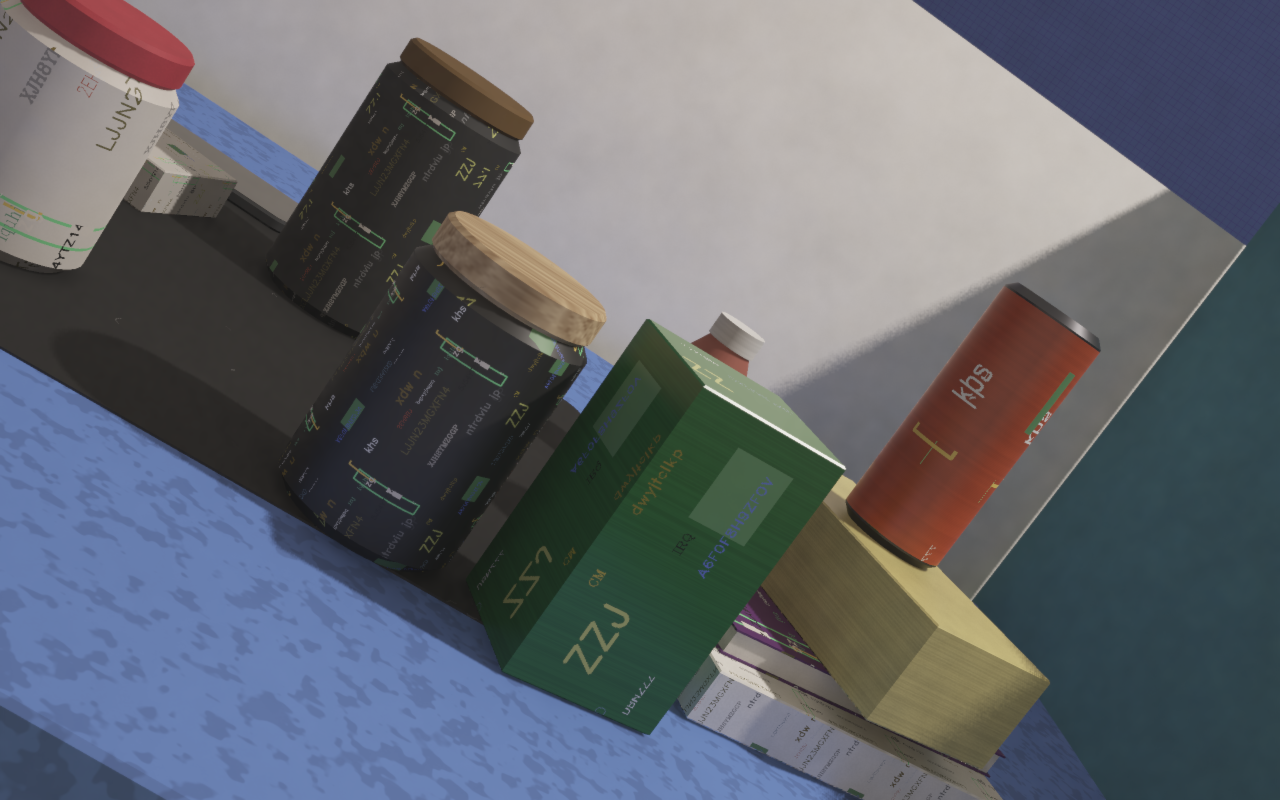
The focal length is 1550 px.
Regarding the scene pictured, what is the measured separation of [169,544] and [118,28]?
218 mm

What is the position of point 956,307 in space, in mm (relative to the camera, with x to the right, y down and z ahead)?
(256, -75, 1251)

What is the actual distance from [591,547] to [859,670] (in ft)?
0.554

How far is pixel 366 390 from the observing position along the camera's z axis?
0.565 m

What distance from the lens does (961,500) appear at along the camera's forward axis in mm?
708

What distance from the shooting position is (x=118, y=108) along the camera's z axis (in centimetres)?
60.1

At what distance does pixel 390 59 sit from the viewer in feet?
3.896

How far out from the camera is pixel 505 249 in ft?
1.886

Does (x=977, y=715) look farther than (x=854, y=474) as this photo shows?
No

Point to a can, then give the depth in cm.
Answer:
(971, 426), 69.9 cm

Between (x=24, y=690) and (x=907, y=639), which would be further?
(x=907, y=639)

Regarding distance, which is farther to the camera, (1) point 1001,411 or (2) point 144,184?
(2) point 144,184

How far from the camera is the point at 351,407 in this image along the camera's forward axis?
56.7cm

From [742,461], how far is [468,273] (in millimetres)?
119

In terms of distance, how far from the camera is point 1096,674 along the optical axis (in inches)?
41.65

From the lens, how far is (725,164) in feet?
3.991

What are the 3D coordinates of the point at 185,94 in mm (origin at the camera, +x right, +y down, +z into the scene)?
(-330, -222, 1122)

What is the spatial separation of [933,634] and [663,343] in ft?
0.575
